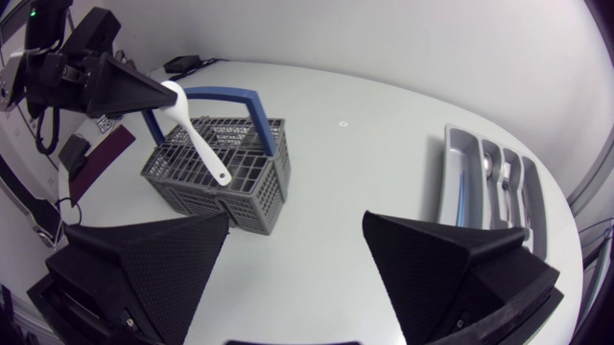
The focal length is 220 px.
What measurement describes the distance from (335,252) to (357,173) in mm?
159

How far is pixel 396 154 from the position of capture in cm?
42.0

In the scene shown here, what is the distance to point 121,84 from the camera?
0.13 meters

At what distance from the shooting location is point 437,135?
446mm

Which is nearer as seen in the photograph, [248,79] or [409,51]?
[409,51]

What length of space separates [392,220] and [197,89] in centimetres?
25.1

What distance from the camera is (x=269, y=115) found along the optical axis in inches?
22.12

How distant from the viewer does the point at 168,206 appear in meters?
0.39

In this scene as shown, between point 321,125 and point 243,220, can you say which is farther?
point 321,125

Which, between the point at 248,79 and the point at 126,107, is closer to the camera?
the point at 126,107

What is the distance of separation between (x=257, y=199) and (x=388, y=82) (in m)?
0.59

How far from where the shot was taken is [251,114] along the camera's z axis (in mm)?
242

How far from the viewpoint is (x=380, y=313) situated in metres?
0.23

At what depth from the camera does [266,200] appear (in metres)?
0.29

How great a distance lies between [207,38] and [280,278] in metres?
1.09

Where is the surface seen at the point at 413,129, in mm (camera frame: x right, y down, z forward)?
(276, -76, 470)

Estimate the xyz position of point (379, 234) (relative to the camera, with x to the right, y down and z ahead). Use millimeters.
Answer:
(35, 31, 85)
